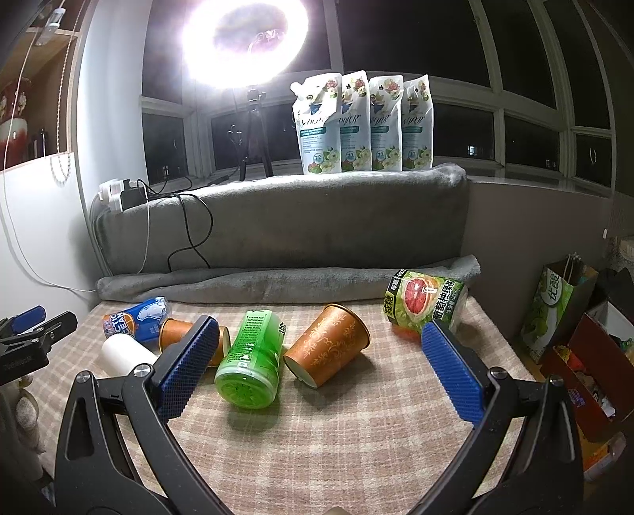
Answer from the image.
<question>Of the green bottle at <249, 356> and the grapefruit-label can at <422, 303>, which has the smaller depth?</question>
<answer>the green bottle</answer>
<question>Hey, which is nearer the camera, the point at <182, 63> or the point at <374, 206>?</question>
<answer>the point at <374, 206></answer>
<question>How far from the camera would you say the point at <205, 273> is?</question>
<answer>0.427 metres</answer>
